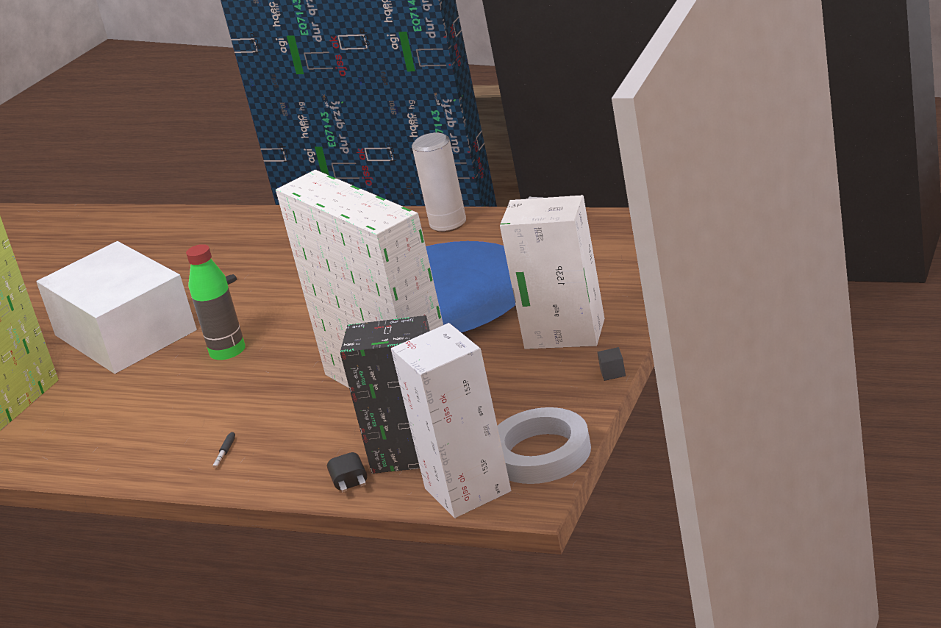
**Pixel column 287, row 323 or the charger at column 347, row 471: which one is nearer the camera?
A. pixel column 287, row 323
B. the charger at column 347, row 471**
B.

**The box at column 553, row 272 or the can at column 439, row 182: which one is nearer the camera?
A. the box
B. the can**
A.

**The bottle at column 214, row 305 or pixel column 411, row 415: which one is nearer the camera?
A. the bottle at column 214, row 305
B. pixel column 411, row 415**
B.

